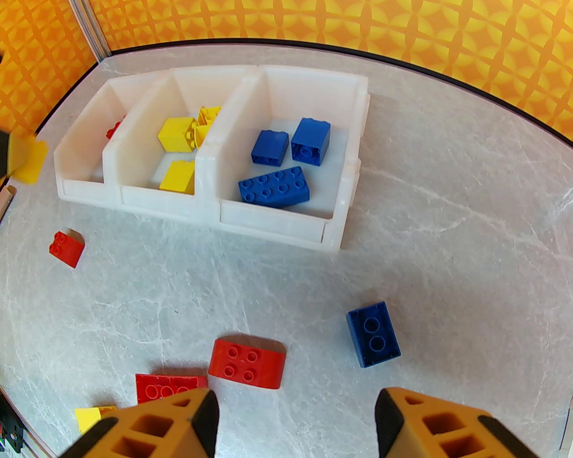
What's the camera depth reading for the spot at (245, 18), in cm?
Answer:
roughly 42.2 cm
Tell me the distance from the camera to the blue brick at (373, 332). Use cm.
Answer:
roughly 22.5 cm
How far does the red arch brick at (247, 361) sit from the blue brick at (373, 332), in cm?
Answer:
roughly 10.3 cm
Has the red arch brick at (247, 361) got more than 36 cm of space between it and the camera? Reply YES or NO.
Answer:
NO
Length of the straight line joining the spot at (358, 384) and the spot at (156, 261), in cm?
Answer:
roughly 22.7 cm
